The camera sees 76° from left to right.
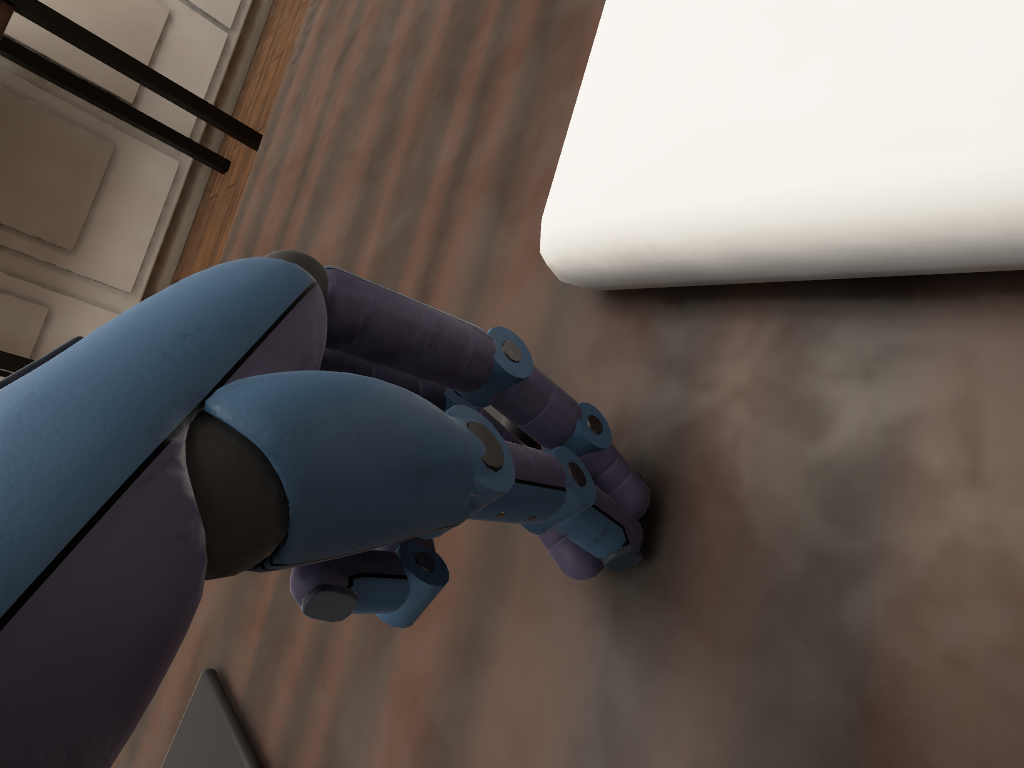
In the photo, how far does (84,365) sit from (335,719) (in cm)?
22.0

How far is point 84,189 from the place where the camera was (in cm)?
215.9

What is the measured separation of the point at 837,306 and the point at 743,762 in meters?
0.112

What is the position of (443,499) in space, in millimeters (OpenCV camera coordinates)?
(-12, 20, 115)

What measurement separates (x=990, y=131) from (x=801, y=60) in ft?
0.165

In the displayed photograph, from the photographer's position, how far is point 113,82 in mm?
2222

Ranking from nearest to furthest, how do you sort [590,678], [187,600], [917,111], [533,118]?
[187,600]
[917,111]
[590,678]
[533,118]

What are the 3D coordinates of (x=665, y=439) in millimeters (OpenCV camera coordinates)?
(45, 16, 191)

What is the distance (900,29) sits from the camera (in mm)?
141

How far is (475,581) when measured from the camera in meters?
0.226

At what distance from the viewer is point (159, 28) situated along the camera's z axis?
2325 millimetres

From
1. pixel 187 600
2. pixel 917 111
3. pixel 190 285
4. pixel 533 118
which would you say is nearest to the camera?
pixel 187 600

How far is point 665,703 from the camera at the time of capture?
0.167 m

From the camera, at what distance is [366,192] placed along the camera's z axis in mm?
390

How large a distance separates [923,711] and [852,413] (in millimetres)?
64

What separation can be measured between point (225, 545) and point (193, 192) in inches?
108.32

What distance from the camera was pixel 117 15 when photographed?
87.95 inches

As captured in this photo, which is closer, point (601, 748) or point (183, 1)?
point (601, 748)

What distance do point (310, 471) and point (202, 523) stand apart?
0.014m

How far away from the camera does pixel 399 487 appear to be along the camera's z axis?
10.1 centimetres

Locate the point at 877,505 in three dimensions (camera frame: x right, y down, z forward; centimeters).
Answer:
(8.2, 2.7, 14.7)

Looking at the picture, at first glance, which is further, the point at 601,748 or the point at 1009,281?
the point at 601,748

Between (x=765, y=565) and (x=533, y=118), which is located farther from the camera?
(x=533, y=118)
